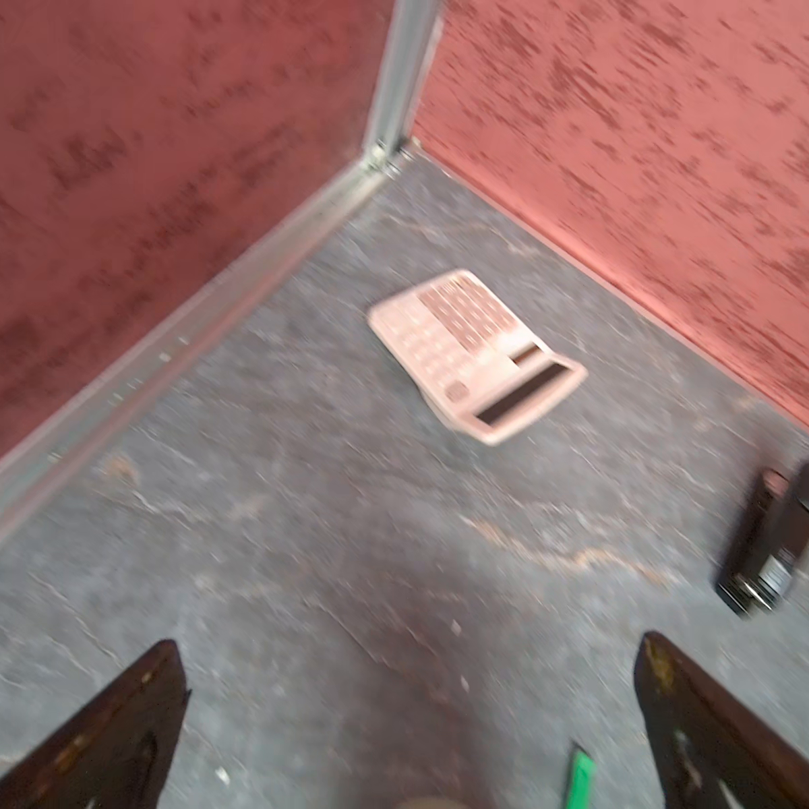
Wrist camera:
Are my fingertips within 0.43 m of the pinkish calculator?
yes
How far laterally do the gripper fingers have to travel to be aligned with the black stapler? Give it in m. Round it.
right: 0.28 m
What's the remaining forward stroke to the black stapler? Give it in m. Round it.
0.20 m
